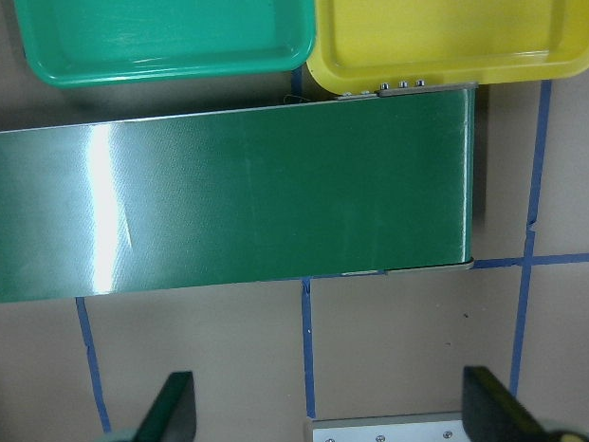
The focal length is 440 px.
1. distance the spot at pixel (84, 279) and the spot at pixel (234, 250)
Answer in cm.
~13.7 centimetres
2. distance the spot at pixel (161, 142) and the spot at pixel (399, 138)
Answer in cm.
~19.6 centimetres
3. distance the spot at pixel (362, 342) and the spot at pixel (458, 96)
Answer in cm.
~28.4 centimetres
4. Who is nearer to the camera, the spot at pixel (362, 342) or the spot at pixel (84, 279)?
The spot at pixel (84, 279), it seems.
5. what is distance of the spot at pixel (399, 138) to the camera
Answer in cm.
Maybe 36.4 centimetres.
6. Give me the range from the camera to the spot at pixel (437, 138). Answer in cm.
Looks like 36.4 centimetres.
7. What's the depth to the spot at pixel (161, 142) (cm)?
The camera is 36.2 centimetres from the spot at pixel (161, 142).
